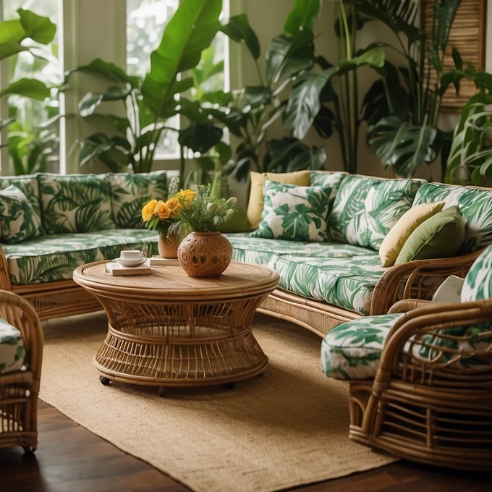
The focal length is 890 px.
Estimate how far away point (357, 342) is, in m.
3.219
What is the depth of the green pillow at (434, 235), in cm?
399.4
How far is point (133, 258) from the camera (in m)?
4.207
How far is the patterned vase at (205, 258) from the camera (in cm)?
408.6
